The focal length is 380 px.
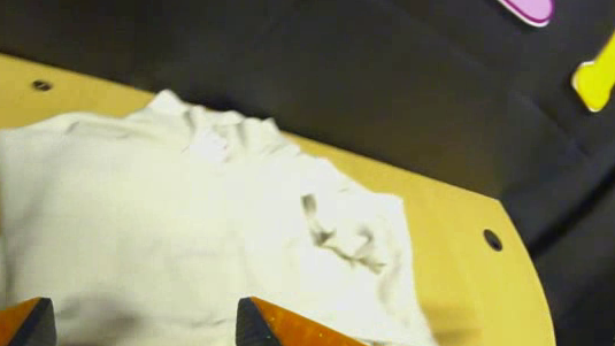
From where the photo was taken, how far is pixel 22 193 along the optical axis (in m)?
0.221

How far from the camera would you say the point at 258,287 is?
0.902ft

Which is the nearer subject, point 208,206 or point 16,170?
point 16,170

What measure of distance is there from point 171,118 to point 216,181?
118mm

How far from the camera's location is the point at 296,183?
413 mm

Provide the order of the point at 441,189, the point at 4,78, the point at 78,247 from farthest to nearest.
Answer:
the point at 441,189, the point at 4,78, the point at 78,247

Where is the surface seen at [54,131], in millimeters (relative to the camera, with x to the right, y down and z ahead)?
(-228, -42, 275)

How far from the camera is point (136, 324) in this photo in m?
0.212

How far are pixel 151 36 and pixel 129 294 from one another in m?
0.304

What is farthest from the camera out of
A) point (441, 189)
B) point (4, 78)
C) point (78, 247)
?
point (441, 189)

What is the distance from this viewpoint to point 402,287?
0.357 meters

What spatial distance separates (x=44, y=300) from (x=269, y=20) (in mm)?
339

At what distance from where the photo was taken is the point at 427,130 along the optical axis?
524 millimetres

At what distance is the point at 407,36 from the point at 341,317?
0.314m

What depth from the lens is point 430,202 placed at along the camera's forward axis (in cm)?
58.9

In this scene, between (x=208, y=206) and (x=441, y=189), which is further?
(x=441, y=189)

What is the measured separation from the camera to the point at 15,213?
0.684ft

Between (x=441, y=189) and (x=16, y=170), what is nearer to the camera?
(x=16, y=170)

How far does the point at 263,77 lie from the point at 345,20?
0.424 feet

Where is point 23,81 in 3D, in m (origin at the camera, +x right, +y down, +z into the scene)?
(-0.334, -0.127, 0.331)

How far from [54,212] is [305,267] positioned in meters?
0.215

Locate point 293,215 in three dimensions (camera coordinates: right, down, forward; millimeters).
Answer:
(-12, 48, 373)

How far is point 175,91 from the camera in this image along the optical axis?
432 mm
